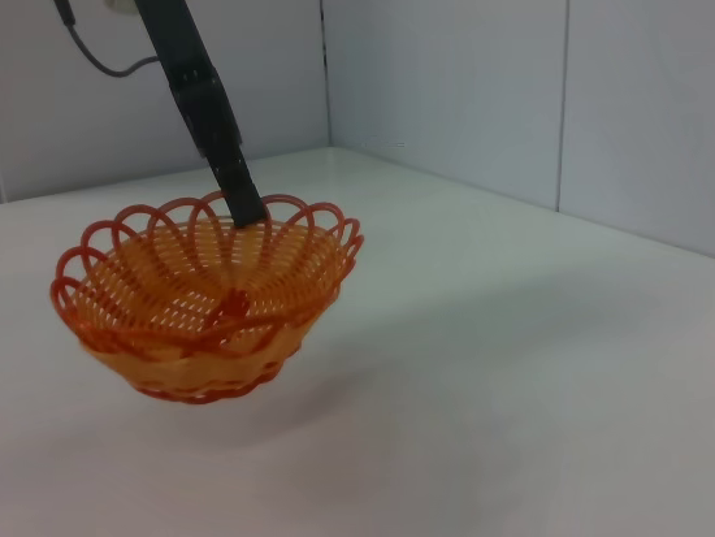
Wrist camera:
dist the surface at column 388, row 415 to the surface at column 675, row 35 (cm)?
Answer: About 35.7 centimetres.
what's the gap in depth from the surface at column 352, row 432 to the surface at column 303, row 355
[cm]
Answer: Something like 8.0 centimetres.
Give the depth of the surface at column 163, row 174 relative to the camera. [cm]
Answer: 93.2 centimetres.
Figure out the depth difference between the surface at column 585, row 26 and the closer surface at column 388, row 415
[cm]
Answer: 23.2 centimetres, approximately.
camera distance: the surface at column 453, row 401 less than the surface at column 675, row 35? Reply YES or NO.
Answer: YES.
